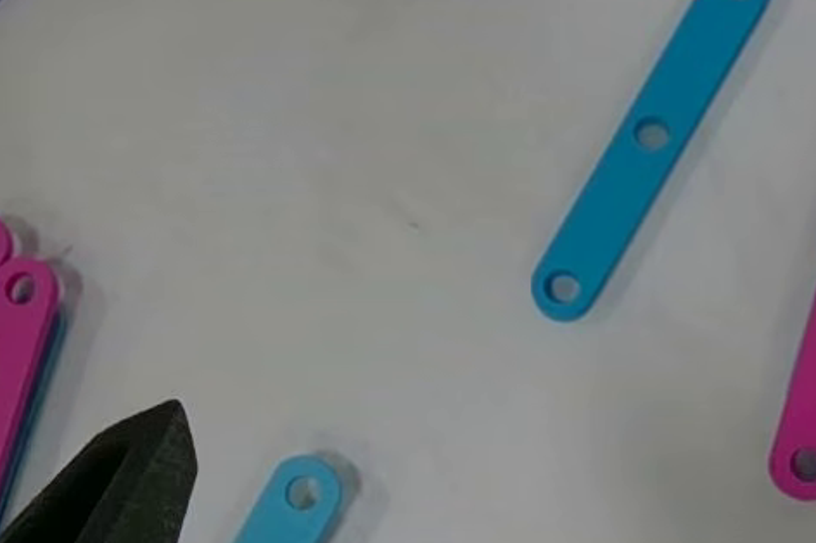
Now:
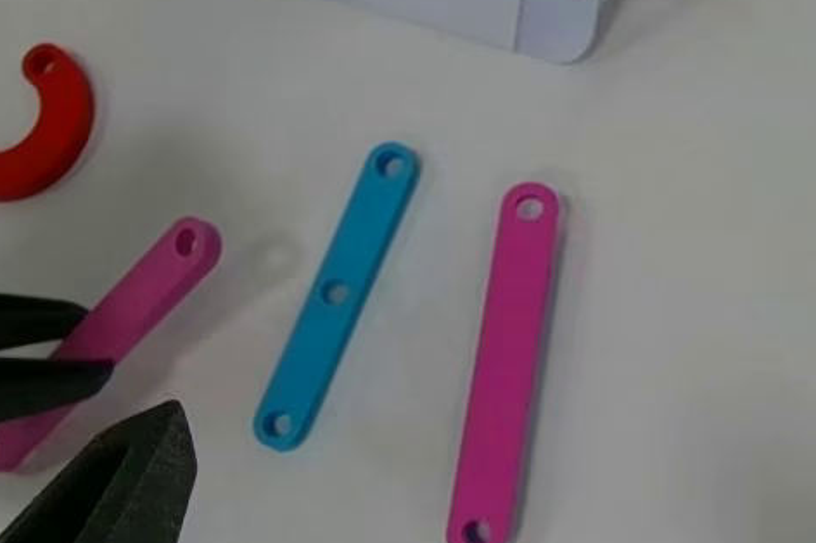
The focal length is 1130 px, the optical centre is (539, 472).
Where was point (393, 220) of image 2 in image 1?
[732, 54]
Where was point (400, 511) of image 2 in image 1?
[705, 418]
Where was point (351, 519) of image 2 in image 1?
[643, 419]
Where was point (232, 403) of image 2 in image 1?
[504, 252]
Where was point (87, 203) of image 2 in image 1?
out of view
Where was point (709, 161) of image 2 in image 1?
out of view
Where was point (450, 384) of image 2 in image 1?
[783, 272]
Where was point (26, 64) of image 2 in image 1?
out of view
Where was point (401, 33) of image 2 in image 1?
out of view
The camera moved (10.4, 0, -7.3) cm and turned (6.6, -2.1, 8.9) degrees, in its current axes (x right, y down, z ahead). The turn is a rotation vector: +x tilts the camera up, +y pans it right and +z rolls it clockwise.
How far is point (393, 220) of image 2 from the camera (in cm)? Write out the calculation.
Match in image 1: (732, 54)
Lens distortion: small
Without the rotation = (732, 54) rotated by (-6.6, 2.1, -8.9) degrees = (712, 167)
Disparity in x = 712 - 393 = 319 px
Pixels from centre = 712 - 539 = 173 px
Depth = (focal length · move right - pixels from centre · move ahead) / disparity = (1130 · 10.4 - 173 · (-7.3)) / 319 = (11752 - (-1262.9)) / 319 = 13014.9 / 319 = 40.8 cm
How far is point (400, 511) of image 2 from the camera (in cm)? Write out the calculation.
Match in image 1: (705, 418)
Lens distortion: small
Without the rotation = (705, 418) rotated by (-6.6, 2.1, -8.9) degrees = (747, 519)
Disparity in x = 747 - 400 = 347 px
Pixels from centre = 747 - 539 = 208 px
Depth = (focal length · move right - pixels from centre · move ahead) / disparity = (1130 · 10.4 - 208 · (-7.3)) / 347 = (11752 - (-1518.4)) / 347 = 13270.4 / 347 = 38.2 cm
